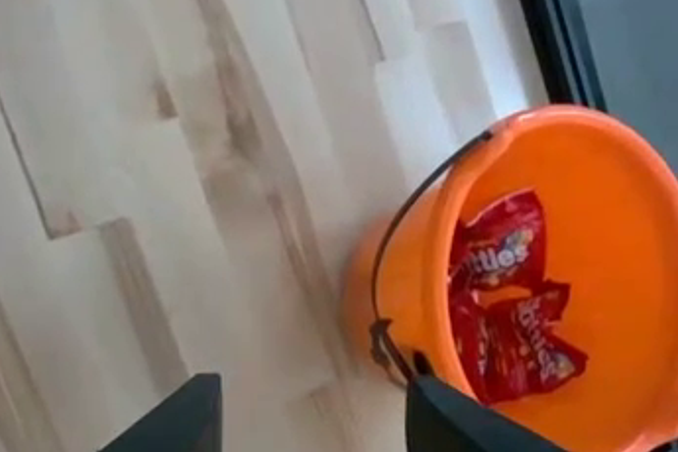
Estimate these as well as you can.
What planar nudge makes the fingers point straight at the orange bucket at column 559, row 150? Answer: right 0.130m, then up 0.016m
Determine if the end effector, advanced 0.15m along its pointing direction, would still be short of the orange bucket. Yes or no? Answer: yes
